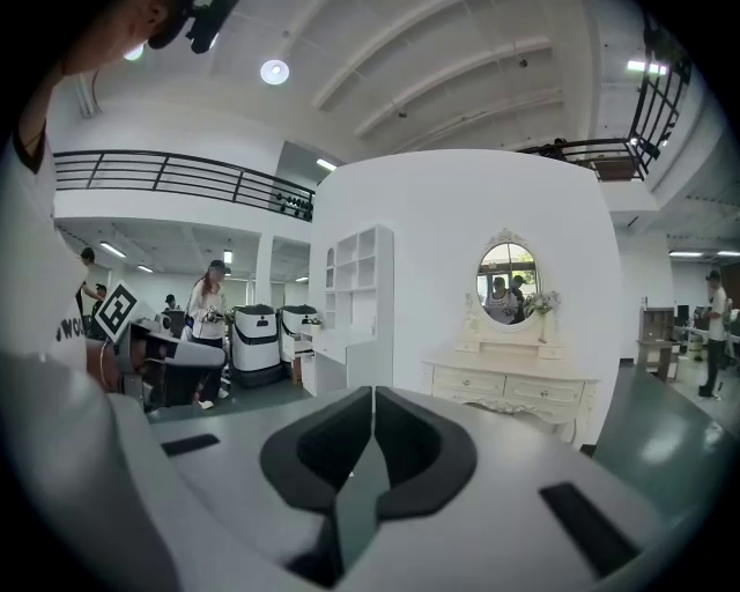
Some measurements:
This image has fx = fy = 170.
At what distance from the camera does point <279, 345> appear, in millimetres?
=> About 2419 millimetres
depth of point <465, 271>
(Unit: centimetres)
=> About 130.5 centimetres
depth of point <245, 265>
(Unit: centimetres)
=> About 387.8 centimetres
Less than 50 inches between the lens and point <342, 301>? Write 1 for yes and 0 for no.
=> 0
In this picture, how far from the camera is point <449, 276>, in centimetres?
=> About 140.7 centimetres
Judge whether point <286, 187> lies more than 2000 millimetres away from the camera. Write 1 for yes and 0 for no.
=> 1
